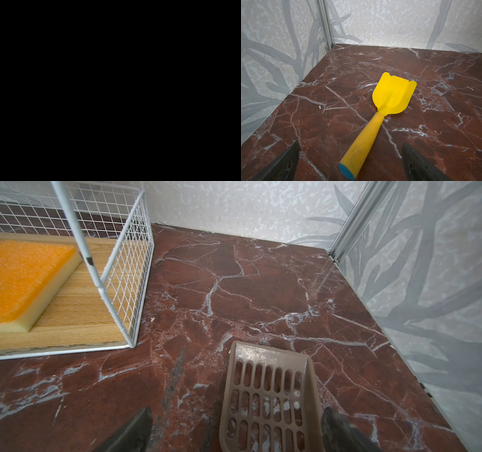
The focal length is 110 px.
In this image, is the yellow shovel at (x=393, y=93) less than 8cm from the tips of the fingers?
No
